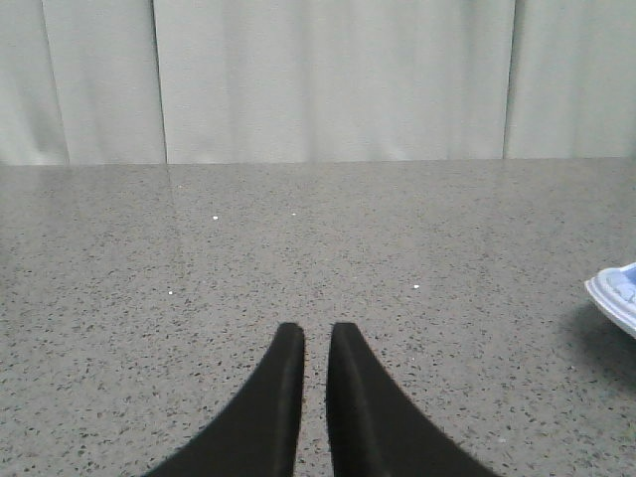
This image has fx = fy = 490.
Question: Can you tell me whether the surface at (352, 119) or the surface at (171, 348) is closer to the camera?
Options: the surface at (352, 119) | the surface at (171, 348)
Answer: the surface at (171, 348)

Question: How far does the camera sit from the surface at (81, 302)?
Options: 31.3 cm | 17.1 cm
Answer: 31.3 cm

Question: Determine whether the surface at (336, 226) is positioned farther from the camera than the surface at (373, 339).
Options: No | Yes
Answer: Yes

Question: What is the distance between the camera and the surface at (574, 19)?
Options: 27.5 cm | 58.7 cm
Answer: 58.7 cm

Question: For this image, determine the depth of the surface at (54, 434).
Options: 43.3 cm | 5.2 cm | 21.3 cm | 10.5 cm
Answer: 21.3 cm

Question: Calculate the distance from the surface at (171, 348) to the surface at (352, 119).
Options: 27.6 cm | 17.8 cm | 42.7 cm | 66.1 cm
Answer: 42.7 cm

